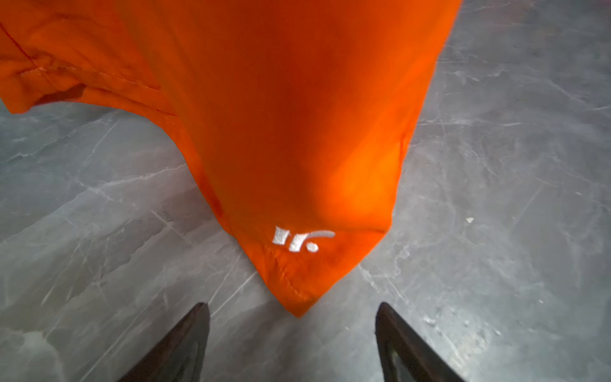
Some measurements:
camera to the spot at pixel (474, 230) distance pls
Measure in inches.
7 inches
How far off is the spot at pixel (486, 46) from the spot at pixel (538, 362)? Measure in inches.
12 inches
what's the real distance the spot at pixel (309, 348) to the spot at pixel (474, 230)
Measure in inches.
6 inches
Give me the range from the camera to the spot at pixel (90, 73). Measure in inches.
6 inches
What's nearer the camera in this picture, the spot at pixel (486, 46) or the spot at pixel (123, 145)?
The spot at pixel (123, 145)
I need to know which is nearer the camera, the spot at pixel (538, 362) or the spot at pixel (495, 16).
The spot at pixel (538, 362)
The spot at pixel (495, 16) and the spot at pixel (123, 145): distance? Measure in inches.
20 inches
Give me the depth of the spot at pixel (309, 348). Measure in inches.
5 inches
